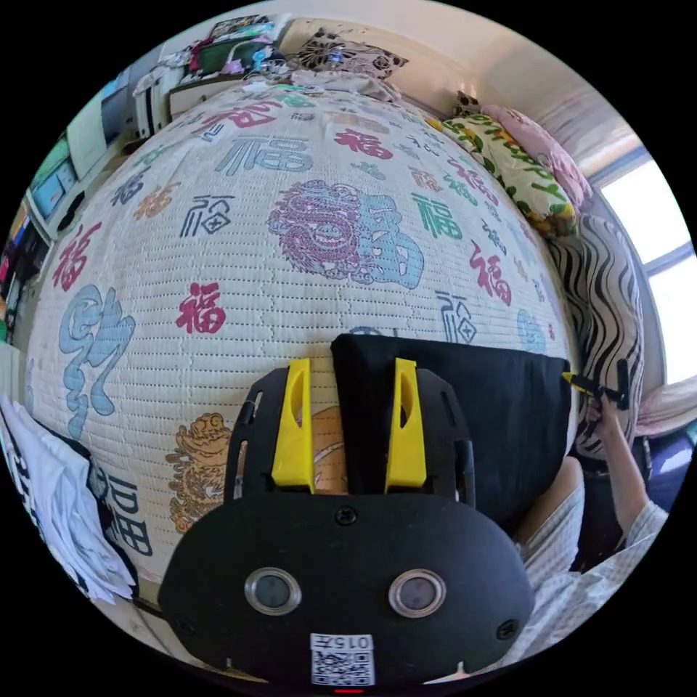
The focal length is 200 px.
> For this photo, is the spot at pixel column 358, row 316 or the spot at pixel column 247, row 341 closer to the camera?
spot at pixel column 247, row 341
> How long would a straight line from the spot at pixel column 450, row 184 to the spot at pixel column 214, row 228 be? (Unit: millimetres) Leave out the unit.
633
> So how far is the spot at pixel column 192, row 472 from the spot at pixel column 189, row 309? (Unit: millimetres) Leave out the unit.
181
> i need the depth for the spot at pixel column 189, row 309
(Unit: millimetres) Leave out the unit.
185
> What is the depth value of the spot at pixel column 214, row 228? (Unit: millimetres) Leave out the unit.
205
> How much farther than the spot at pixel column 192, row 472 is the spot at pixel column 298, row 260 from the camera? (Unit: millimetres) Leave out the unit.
79
